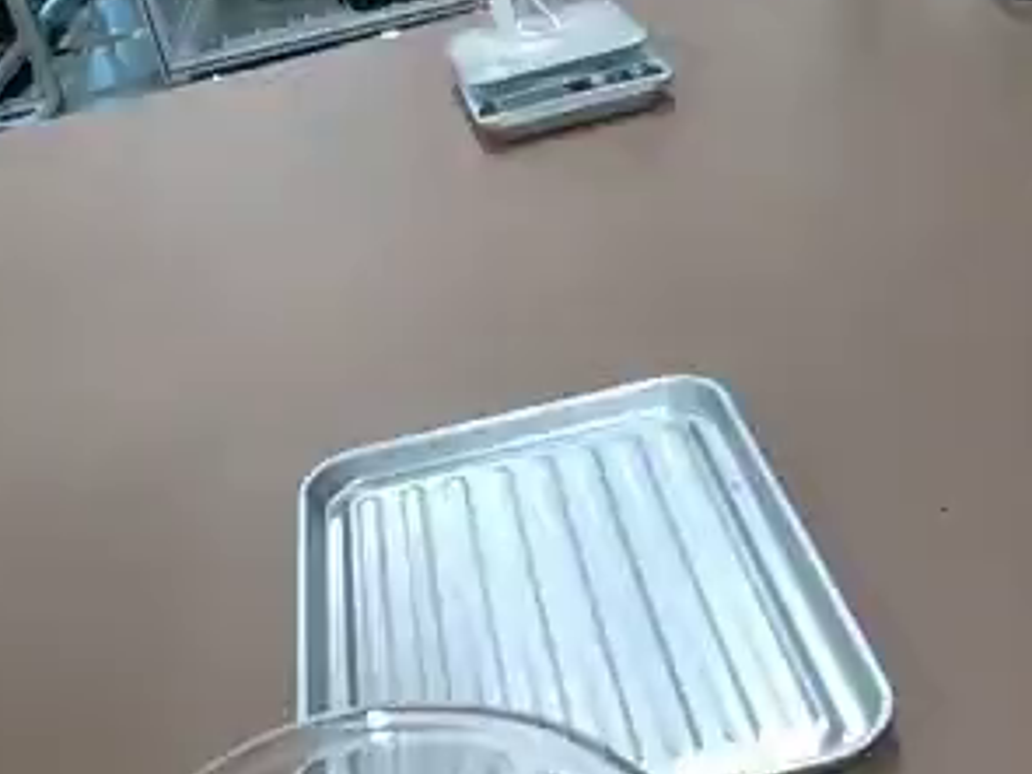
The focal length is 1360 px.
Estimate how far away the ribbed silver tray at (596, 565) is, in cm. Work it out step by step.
Physical span ≈ 19.8 cm
Opposite edges: (299, 669), (815, 558)
Span in pixels = √((815 − 299)² + (669 − 558)²) = 528 px
Distance = focal length × physical span ÷ span in pixels = 1360 × 19.8 ÷ 528 = 51.0 cm
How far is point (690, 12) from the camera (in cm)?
118.1
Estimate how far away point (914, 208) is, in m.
0.765
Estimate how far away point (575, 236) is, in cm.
82.6
